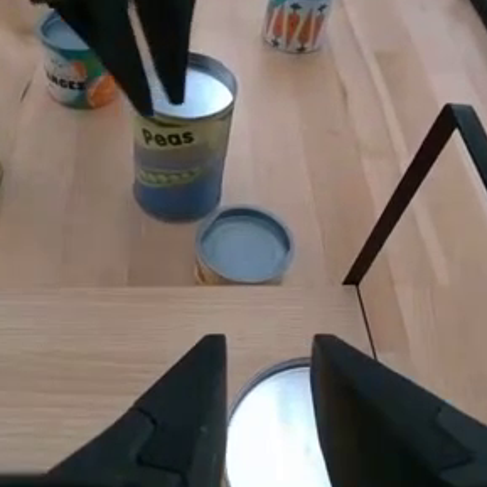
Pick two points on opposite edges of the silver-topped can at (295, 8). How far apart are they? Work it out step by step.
Actual size ≈ 5.6 cm
Opposite edges: (269, 4), (327, 14)
Size in the image = √((327 − 269)² + (14 − 4)²) = 59 px
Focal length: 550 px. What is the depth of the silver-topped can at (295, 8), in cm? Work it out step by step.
Depth = focal length × actual size ÷ size in the image = 550 × 5.6 ÷ 59 = 52.2 cm
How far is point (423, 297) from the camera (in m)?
0.387
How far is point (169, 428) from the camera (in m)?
0.067
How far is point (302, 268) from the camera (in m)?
0.390
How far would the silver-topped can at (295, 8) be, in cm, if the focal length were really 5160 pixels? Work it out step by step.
Depth = focal length × actual size ÷ size in the image = 5160 × 5.6 ÷ 59 = 489.8 cm
